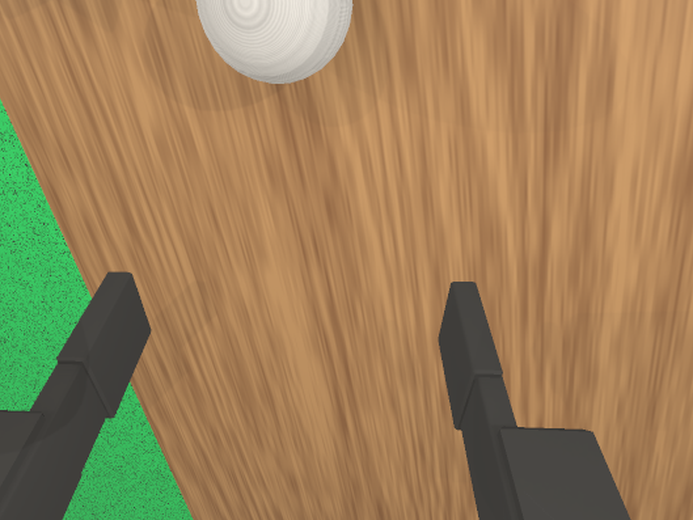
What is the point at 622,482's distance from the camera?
281 mm

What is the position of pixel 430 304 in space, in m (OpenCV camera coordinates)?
(0.044, 0.024, 0.253)

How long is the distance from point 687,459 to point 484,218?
179 mm

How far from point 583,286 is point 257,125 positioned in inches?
6.85

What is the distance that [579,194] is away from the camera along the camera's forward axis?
0.691 ft

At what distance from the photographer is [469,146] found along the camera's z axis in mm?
211

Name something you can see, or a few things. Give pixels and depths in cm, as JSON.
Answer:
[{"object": "ball", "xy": [274, 5], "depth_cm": 14.9}]

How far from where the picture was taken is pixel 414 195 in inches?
8.92

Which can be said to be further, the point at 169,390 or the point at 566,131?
the point at 169,390

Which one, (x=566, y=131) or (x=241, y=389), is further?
(x=241, y=389)

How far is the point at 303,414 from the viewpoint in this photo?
12.32 inches

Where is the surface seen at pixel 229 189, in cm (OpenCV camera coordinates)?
(-6.1, -3.7, 24.6)

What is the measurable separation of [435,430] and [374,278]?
11.1 centimetres

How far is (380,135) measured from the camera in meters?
0.217

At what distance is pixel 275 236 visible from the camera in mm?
254

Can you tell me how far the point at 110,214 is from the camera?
0.270 m

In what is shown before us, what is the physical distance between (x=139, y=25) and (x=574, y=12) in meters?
0.185
